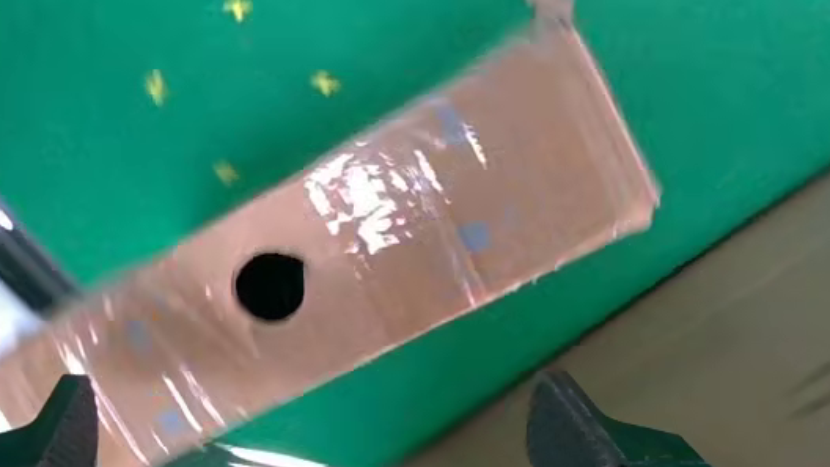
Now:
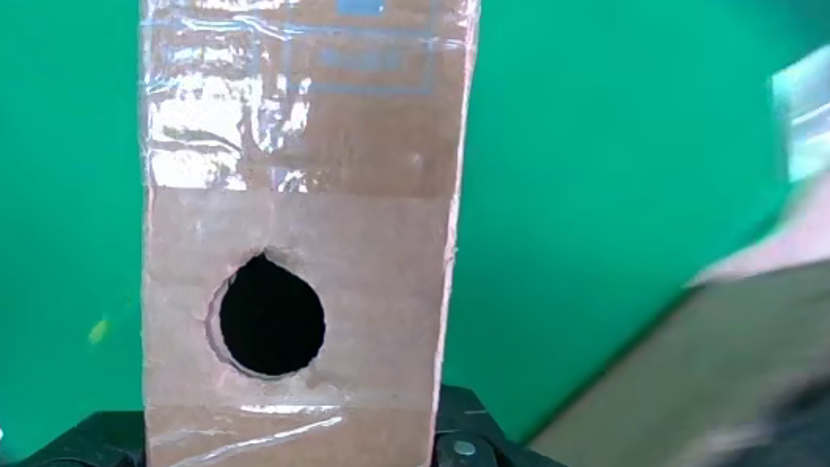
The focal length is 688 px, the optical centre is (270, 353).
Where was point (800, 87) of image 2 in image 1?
out of view
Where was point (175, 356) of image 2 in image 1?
moved
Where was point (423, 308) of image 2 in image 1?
moved
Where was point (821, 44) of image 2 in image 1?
out of view
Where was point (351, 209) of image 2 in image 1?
moved
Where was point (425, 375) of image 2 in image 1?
moved
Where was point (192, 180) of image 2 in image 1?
moved
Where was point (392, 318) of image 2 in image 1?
moved
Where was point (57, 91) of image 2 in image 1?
out of view
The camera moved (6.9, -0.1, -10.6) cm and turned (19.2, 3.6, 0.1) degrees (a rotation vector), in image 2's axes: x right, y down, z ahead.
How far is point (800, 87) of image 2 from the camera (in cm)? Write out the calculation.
Same point in image 1: out of view, so can't triangulate
Depth ≈ 41.8 cm
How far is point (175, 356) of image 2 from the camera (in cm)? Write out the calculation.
Same point in image 1: it moved, so can't triangulate
Depth ≈ 11.4 cm
